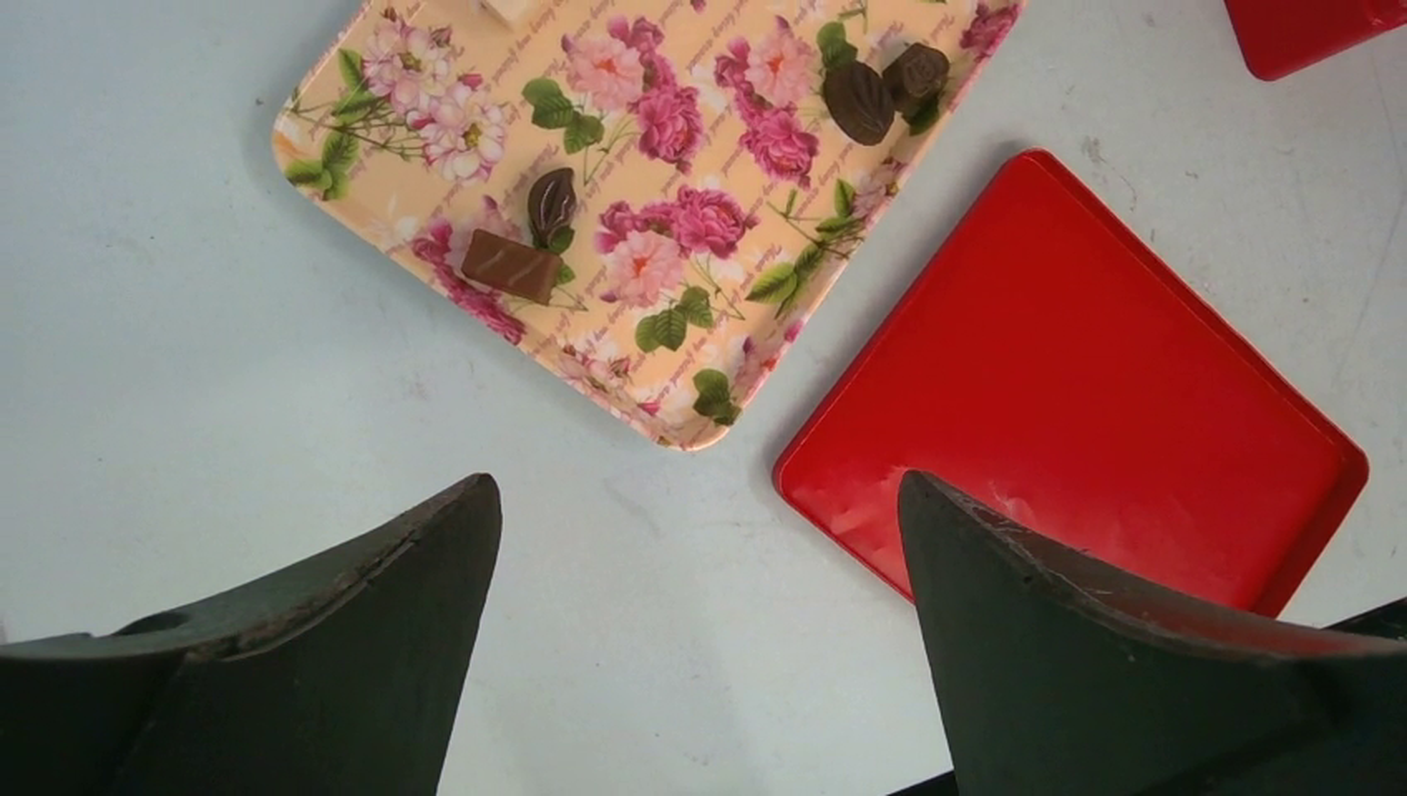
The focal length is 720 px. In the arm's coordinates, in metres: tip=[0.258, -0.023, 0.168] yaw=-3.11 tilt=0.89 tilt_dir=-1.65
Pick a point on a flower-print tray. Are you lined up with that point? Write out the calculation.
Flower-print tray: pixel (652, 92)
Spot straight below the gripper: (652, 443)
Offset right in the picture ≈ 0.002 m
Offset up in the picture ≈ 0.149 m
Picture right, in the arm's axes = (cos(yaw), sin(yaw)) = (cos(-3.11), sin(-3.11)) = (-1.000, -0.032)
Picture up, in the arm's axes = (-sin(yaw), cos(yaw)) = (0.032, -1.000)
Move = offset right * picture right + offset up * picture up = 0.002 * (-1.000, -0.032) + 0.149 * (0.032, -1.000) = (0.003, -0.149) m
Goal = tip + move = (0.258, -0.023) + (0.003, -0.149) = (0.261, -0.172) m
Length of the move = sqrt(0.003^2 + (-0.149)^2) = 0.149 m
Lined up (within 0.02 m)? 0.149 >= 0.02, so no
